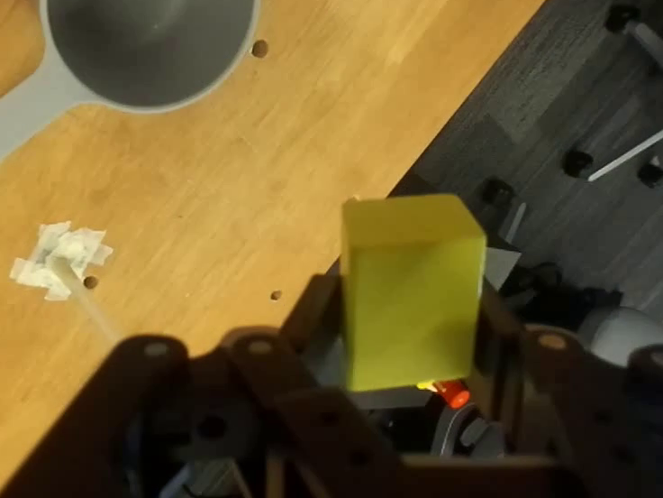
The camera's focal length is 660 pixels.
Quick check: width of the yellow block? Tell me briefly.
0.029 m wide.

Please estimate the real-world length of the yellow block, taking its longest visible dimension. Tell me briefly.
close to 0.041 m

